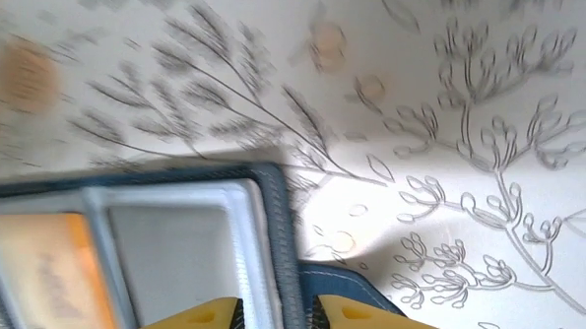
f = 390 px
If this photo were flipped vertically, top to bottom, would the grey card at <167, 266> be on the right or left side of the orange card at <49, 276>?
Right.
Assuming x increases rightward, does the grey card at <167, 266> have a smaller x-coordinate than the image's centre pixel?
Yes.
